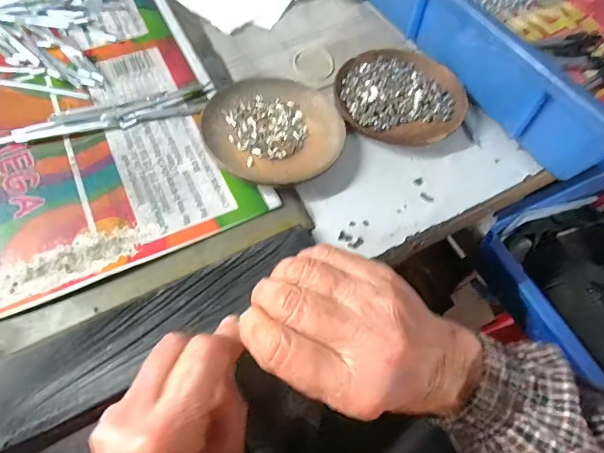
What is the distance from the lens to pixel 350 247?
0.947 feet

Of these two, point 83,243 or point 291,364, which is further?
point 83,243

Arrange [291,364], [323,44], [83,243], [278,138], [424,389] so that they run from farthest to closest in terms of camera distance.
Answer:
[323,44], [278,138], [83,243], [424,389], [291,364]

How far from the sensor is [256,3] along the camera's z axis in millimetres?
421

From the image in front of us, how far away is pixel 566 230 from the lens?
464mm

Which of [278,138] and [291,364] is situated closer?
[291,364]

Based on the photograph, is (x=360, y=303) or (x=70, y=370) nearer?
(x=360, y=303)

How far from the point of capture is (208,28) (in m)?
0.400

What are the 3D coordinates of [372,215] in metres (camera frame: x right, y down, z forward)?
(0.055, -0.009, 0.304)

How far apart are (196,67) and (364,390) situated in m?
0.326

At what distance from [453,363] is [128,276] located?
20.9cm

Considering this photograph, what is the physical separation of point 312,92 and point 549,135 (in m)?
0.195

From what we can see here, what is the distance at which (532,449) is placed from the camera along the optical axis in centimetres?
20.1

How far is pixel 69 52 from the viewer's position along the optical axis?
363 millimetres

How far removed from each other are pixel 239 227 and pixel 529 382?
204mm

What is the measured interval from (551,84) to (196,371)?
296 mm

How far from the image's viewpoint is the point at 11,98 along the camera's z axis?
33.4 centimetres

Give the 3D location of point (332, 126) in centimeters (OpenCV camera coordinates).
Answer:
(2.5, -8.4, 33.0)

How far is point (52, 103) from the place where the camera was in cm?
33.7

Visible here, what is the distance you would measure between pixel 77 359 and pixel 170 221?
10.6cm

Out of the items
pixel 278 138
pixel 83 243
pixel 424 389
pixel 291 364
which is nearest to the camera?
pixel 291 364

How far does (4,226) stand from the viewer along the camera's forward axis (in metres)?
0.279

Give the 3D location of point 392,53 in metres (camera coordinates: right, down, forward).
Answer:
(0.087, -0.165, 0.373)
